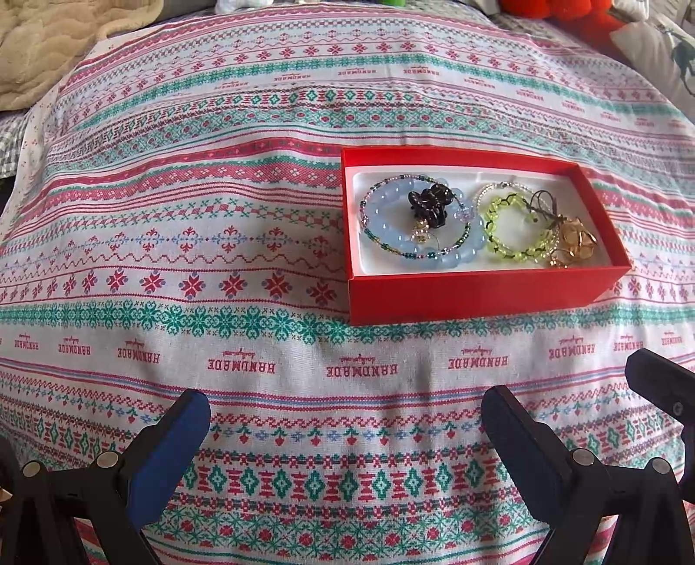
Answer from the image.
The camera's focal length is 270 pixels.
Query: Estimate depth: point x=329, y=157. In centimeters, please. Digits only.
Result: 24.2
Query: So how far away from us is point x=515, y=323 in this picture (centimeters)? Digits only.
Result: 18.5
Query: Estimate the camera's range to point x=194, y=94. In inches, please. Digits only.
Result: 11.4
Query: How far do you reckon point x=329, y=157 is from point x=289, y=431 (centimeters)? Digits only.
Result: 20.3
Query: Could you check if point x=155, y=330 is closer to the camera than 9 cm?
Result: Nope
